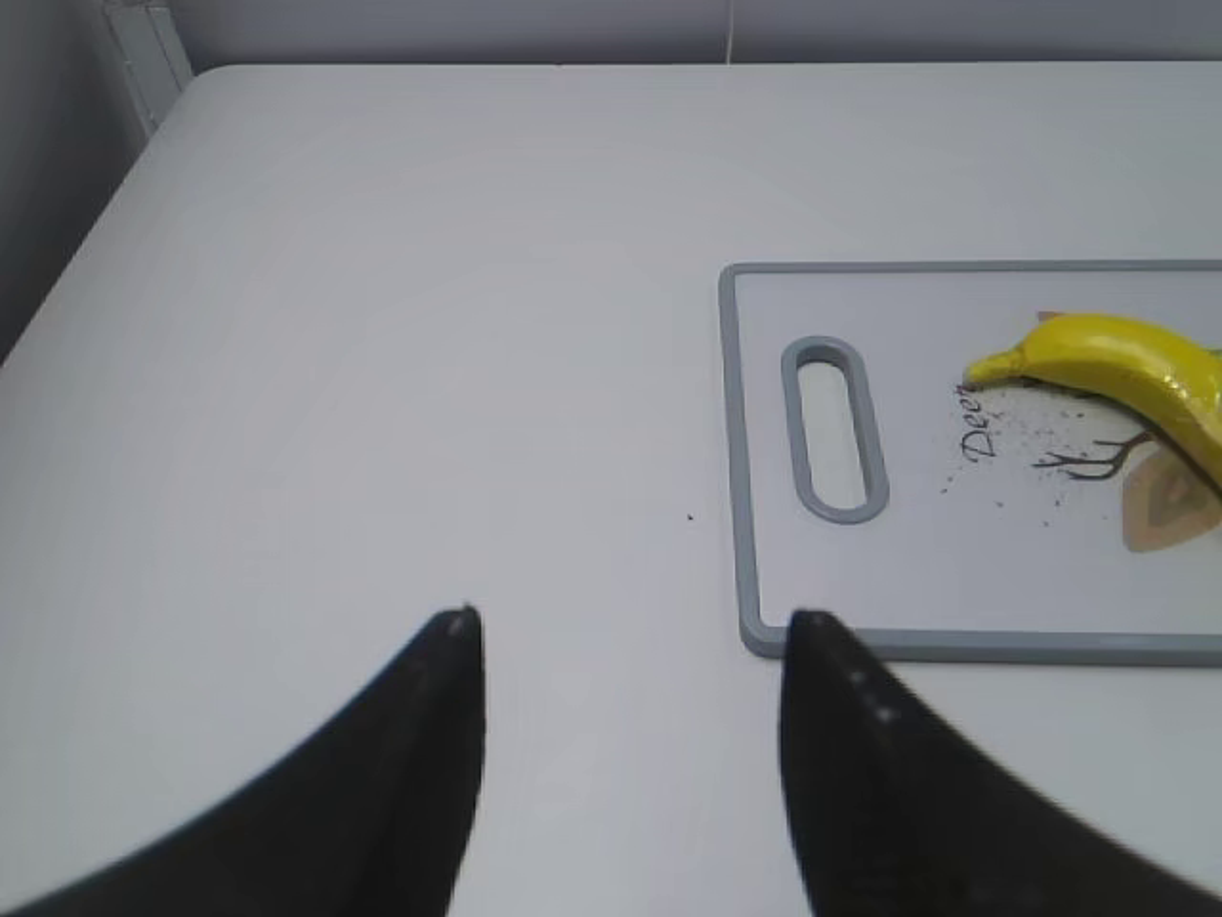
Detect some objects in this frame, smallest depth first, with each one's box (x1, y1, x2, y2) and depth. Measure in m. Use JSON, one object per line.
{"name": "white cutting board", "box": [722, 264, 1222, 665], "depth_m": 0.398}
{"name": "yellow banana", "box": [964, 313, 1222, 487], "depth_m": 0.405}

